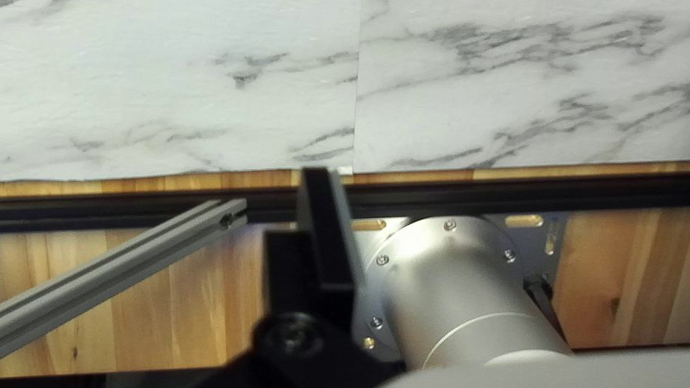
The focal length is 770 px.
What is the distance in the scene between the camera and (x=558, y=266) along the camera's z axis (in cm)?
62.6

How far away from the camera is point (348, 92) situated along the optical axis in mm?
528

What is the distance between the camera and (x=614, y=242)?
62.5 cm

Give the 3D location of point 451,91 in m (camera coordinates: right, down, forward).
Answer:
(0.071, -0.070, 0.545)

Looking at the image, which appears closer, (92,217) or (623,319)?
(92,217)

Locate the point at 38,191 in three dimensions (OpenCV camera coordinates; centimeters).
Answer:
(-21.3, -0.1, 51.2)

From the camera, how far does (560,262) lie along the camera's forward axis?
0.624 m

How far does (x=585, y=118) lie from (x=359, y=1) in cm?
18.8

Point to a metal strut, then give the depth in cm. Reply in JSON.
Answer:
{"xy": [15, 326], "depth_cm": 39.0}

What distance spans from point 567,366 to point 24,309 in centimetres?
37.4

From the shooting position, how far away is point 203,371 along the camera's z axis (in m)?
0.639

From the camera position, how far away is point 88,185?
20.42 inches

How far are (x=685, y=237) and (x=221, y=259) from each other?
356mm

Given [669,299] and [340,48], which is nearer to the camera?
[340,48]

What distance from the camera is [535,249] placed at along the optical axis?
613 mm

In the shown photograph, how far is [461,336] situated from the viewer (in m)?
0.474

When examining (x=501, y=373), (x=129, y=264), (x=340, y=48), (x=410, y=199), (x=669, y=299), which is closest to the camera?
(x=501, y=373)

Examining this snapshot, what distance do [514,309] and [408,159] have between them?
0.445 ft
